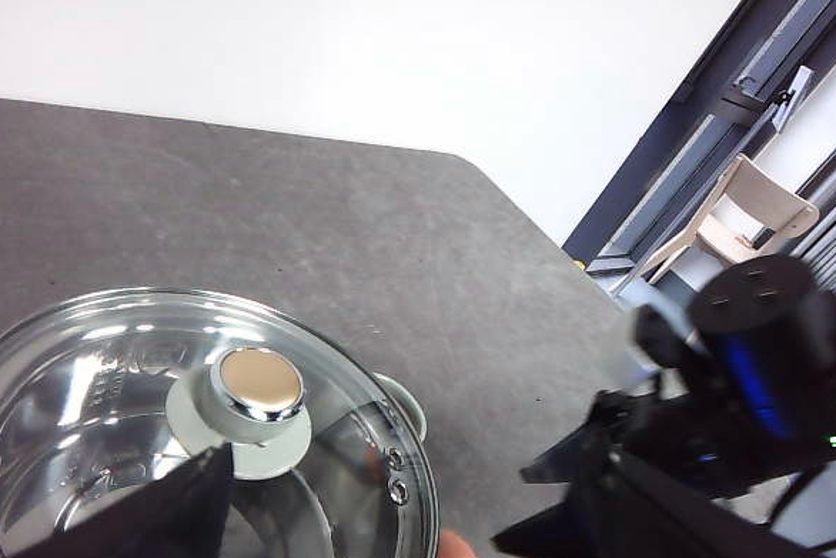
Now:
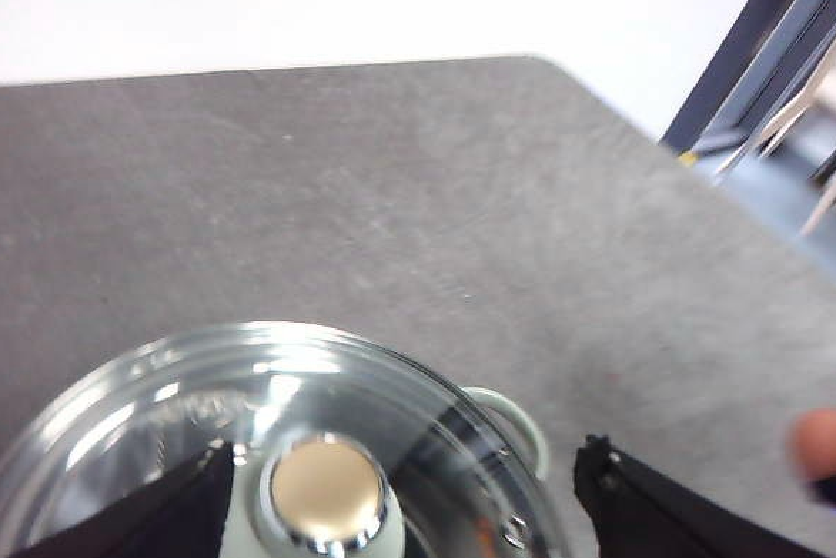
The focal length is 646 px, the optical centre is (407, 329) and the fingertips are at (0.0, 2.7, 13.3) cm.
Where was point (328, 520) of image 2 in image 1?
[259, 399]
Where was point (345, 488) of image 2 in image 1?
[273, 385]
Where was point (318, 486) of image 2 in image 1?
[254, 378]
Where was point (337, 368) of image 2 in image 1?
[265, 338]
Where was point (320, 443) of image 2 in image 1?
[259, 351]
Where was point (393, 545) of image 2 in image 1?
[300, 439]
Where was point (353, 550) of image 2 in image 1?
[274, 419]
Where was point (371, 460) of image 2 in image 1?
[295, 370]
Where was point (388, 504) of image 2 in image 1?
[301, 408]
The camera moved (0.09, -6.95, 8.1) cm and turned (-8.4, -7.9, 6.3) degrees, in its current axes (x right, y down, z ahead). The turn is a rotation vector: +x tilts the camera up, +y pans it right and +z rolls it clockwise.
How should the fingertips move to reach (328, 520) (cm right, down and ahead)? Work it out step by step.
In image 1: (259, 399)
Lens distortion: small
With the camera's turn undone = (259, 399) rotated by (8.4, 7.9, -6.3) degrees = (354, 314)
Shift in y = 314 − 520 = -206 px
Pixels from centre = 314 − 329 = -15 px
Depth = (focal length × move down − pixels from centre × move ahead) / shift = (646 × (-6.95) − (-15) × 8.1) / (-206) = (-4489.7 − (-121.5)) / (-206) = -4368.2 / (-206) = 21.2 cm
Right of the camera = (x − centre x) × depth / focal length = (328 − 407) × 21.2 / 646 = -2.6 cm
Down from the camera = (y − centre y) × depth / focal length = (520 − 329) × 21.2 / 646 = 6.3 cm
Offset = (right, down, depth) − fingertips = (-2.6, 6.3, 21.2) − (0.0, 2.7, 13.3) = (-2.6, 3.6, 7.9) cm
Between the fingers? no
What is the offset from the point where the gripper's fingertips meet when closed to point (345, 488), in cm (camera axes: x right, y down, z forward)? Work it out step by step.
In image 1: (273, 385)
Lens distortion: small
With the camera's turn undone = (273, 385) rotated by (8.4, 7.9, -6.3) degrees = (366, 299)
Shift in y = 299 − 488 = -189 px
Pixels from centre = 299 − 329 = -30 px
Depth = (focal length × move down − pixels from centre × move ahead) / shift = (646 × (-6.95) − (-30) × 8.1) / (-189) = (-4489.7 − (-243)) / (-189) = -4246.7 / (-189) = 22.5 cm
Right of the camera = (x − centre x) × depth / focal length = (345 − 407) × 22.5 / 646 = -2.2 cm
Down from the camera = (y − centre y) × depth / focal length = (488 − 329) × 22.5 / 646 = 5.5 cm
Offset = (right, down, depth) − fingertips = (-2.2, 5.5, 22.5) − (0.0, 2.7, 13.3) = (-2.2, 2.8, 9.2) cm
Between the fingers? no
